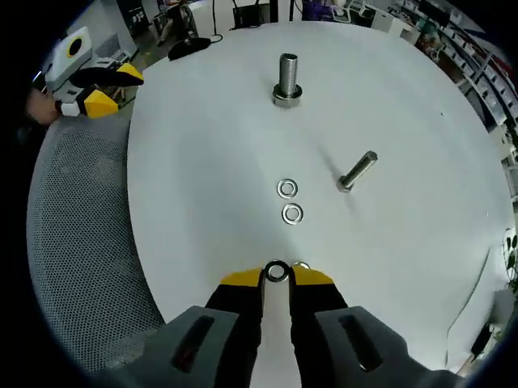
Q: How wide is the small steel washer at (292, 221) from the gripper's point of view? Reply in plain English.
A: 0.7 in, roughly.
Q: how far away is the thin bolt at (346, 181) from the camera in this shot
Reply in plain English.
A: Somewhere near 6.0 in.
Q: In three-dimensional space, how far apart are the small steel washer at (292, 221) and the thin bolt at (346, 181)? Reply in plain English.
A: ~2.5 in
